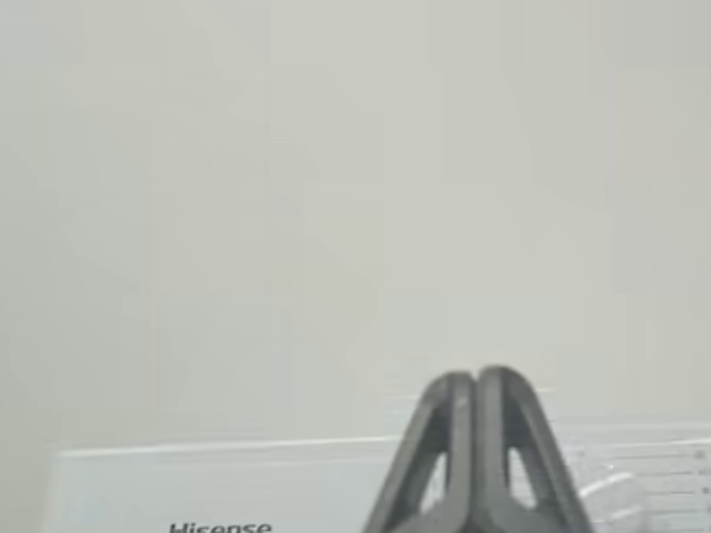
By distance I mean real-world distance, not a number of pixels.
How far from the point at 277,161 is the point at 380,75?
0.591 ft

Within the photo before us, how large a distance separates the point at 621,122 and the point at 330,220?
398mm

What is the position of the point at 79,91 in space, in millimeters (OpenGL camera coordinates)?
(-350, 221, -1210)

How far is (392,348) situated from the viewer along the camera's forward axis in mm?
988

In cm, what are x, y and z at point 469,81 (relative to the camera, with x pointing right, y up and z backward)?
(15.0, 24.2, -116.5)

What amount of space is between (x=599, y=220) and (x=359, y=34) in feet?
1.401

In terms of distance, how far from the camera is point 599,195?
3.422 feet

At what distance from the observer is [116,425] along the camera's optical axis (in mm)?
1040

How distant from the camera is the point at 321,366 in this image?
3.230ft

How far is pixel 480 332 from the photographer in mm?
1018

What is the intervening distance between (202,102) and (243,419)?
1.420ft

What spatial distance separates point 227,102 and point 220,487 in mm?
790

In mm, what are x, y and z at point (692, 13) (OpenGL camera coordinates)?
(463, 352, -1188)

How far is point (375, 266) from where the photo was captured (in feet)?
3.364

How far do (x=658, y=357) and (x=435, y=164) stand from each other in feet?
1.203

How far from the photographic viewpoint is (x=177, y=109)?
3.912ft

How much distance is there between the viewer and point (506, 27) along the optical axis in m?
1.200

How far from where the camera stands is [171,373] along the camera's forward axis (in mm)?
1050
